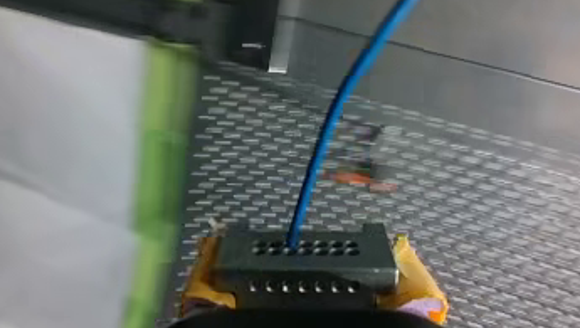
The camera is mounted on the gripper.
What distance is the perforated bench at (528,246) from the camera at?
44.9 centimeters
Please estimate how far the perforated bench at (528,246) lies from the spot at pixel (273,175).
24.5 centimeters
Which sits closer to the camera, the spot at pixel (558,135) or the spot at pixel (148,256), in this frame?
the spot at pixel (558,135)
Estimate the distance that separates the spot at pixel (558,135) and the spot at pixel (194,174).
34.2 centimeters
